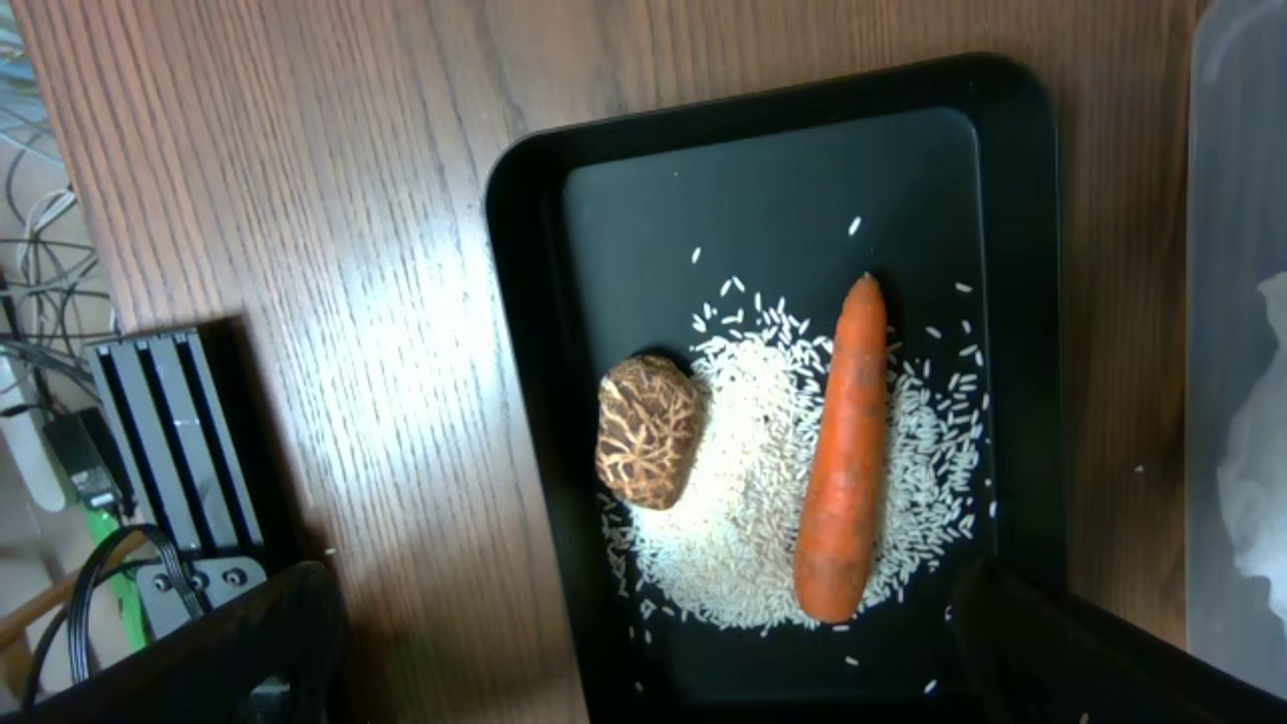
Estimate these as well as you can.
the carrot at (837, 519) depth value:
25 centimeters
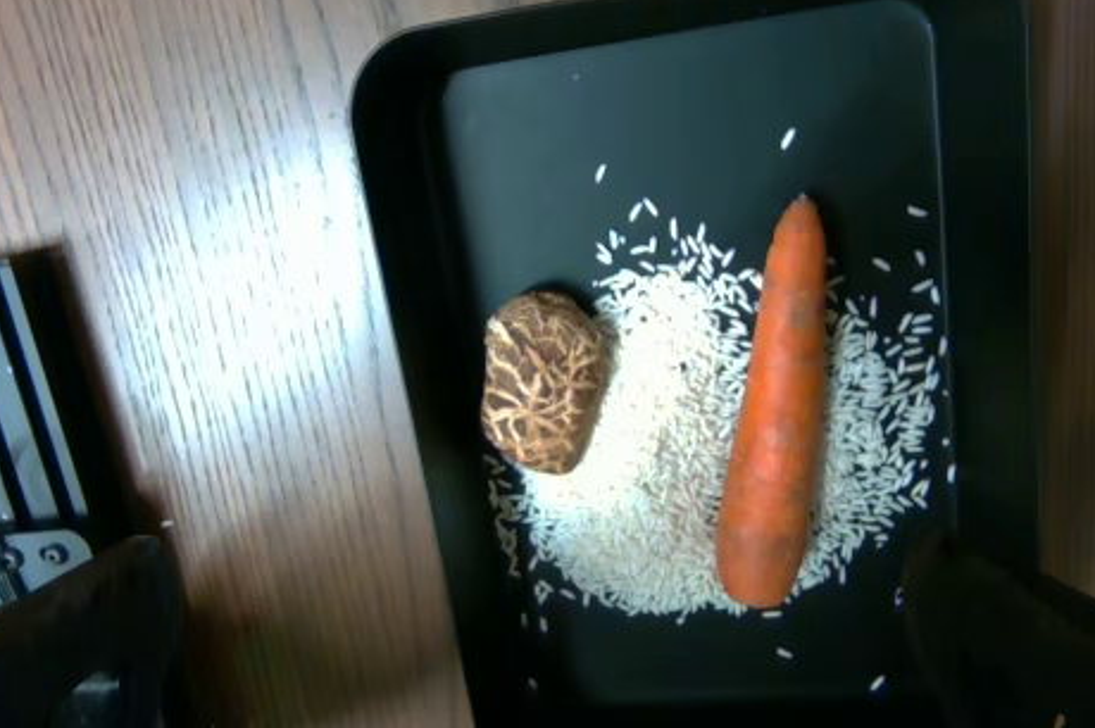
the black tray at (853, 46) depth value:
24 centimeters
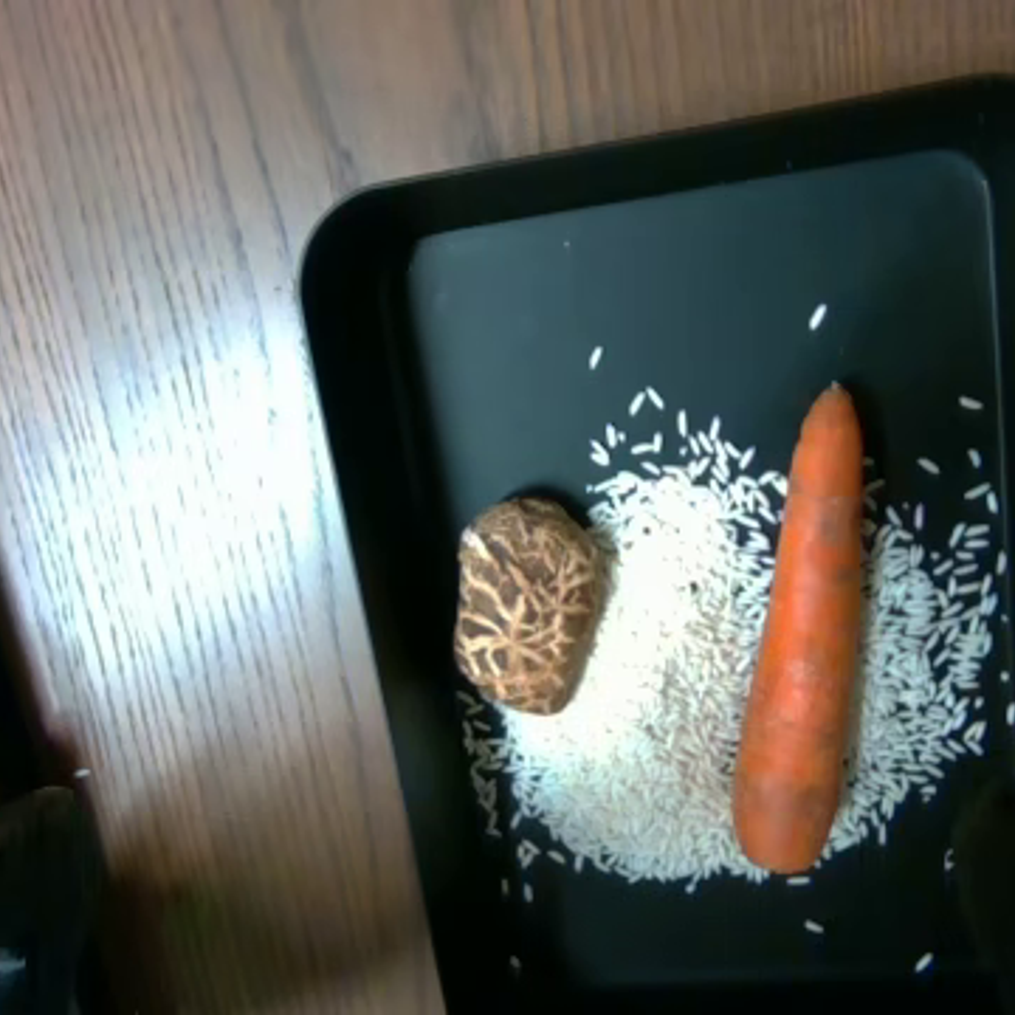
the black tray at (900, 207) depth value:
24 centimeters
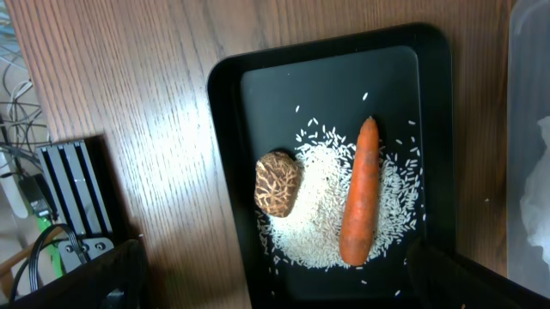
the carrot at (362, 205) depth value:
25 centimeters
